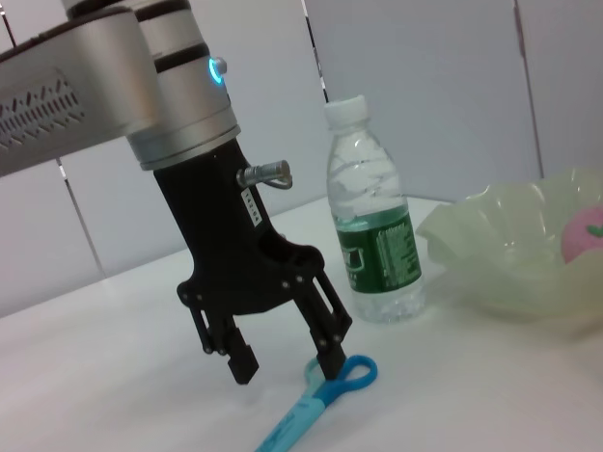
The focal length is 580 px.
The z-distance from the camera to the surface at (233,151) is 30.5 cm.
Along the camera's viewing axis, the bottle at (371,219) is 43.5 cm out.
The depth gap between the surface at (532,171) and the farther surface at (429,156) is 14.1 cm.
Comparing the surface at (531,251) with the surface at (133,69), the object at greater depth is the surface at (531,251).
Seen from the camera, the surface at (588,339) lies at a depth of 37.3 cm.
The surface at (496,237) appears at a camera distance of 52.3 cm.
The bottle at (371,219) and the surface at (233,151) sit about 16.0 cm from each other.
